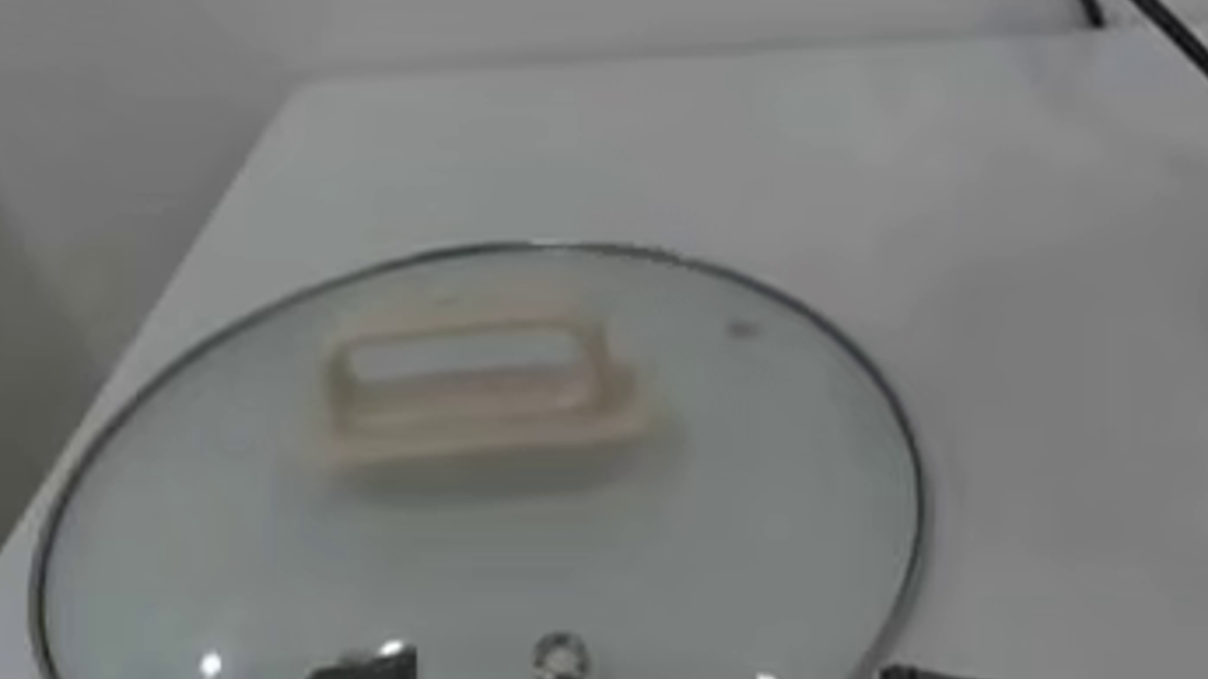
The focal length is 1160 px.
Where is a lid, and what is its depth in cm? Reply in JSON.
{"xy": [540, 463], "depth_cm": 37.1}
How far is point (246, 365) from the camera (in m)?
0.427
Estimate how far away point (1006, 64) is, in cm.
59.7
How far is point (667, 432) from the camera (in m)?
0.381
